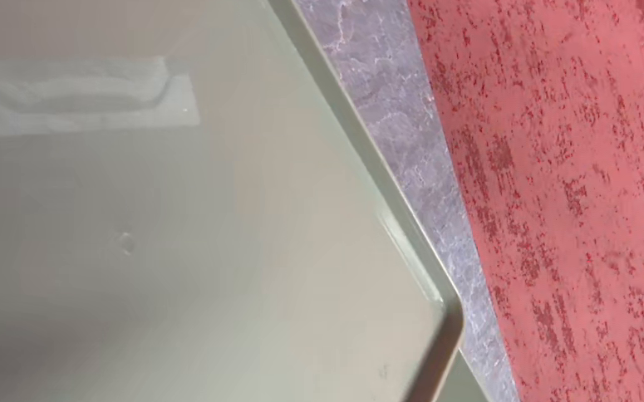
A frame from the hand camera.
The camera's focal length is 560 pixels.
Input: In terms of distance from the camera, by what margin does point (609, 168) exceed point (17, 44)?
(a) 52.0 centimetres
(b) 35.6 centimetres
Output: a
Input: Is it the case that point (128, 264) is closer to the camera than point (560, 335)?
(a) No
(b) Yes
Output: b
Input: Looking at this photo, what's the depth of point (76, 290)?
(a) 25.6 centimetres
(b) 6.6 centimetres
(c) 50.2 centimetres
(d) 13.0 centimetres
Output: d
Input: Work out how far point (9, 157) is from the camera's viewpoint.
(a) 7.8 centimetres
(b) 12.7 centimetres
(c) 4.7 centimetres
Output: b
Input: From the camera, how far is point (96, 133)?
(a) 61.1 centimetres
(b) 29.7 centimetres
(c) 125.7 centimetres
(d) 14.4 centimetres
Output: d
